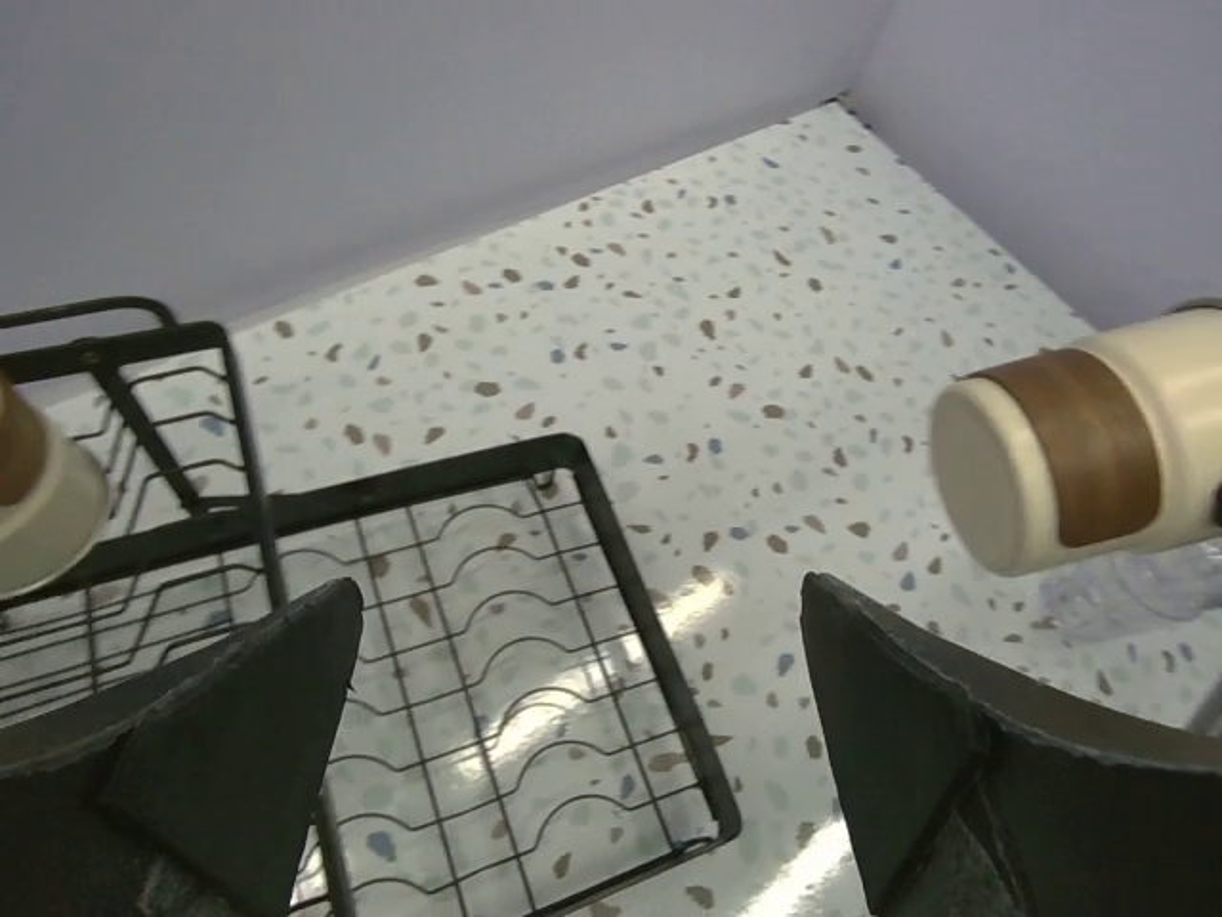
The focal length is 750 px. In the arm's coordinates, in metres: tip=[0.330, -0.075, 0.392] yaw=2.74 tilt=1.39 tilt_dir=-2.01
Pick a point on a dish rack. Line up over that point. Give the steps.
Dish rack: pixel (524, 768)
Spot straight below the gripper: (498, 812)
Offset right in the picture ≈ 0.014 m
Offset up in the picture ≈ 0.026 m
Picture right, in the arm's axes = (cos(yaw), sin(yaw)) = (cos(2.74), sin(2.74)) = (-0.920, 0.391)
Picture up, in the arm's axes = (-sin(yaw), cos(yaw)) = (-0.391, -0.920)
Move = offset right · picture right + offset up · picture up = 0.014 · (-0.920, 0.391) + 0.026 · (-0.391, -0.920) = (-0.023, -0.018) m
New position = tip + move = (0.330, -0.075) + (-0.023, -0.018) = (0.307, -0.093) m
Distance to move = √((-0.023)² + (-0.018)²) = 0.029 m
Lined up before moving (within 0.02 m)? 0.029 ≥ 0.02, so no
